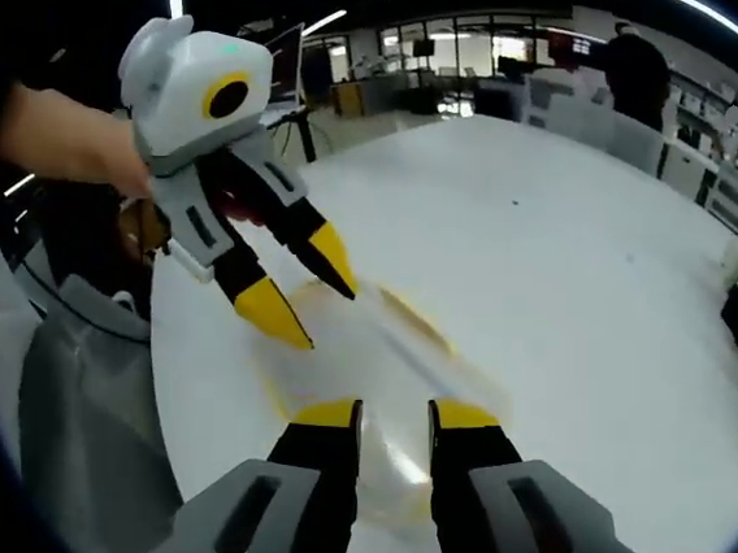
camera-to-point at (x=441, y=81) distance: 4092 millimetres
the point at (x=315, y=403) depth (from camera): 220 millimetres
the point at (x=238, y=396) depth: 233 millimetres
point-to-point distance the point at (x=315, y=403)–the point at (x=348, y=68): 5930 millimetres
